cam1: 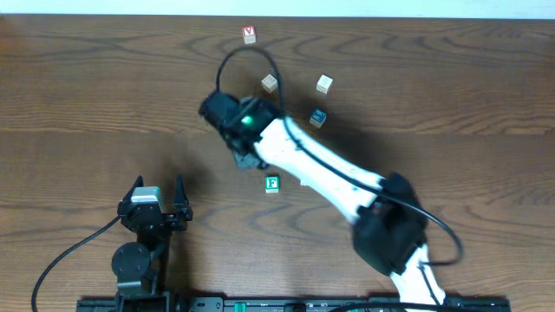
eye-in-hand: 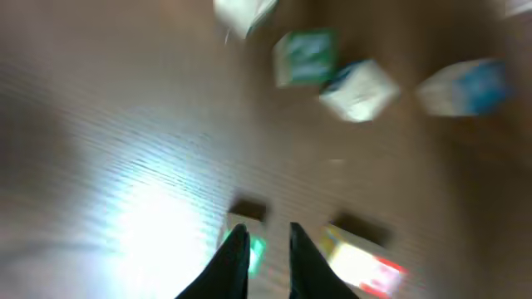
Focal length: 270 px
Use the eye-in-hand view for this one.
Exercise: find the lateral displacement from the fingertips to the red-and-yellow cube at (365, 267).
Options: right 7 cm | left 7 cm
right 7 cm
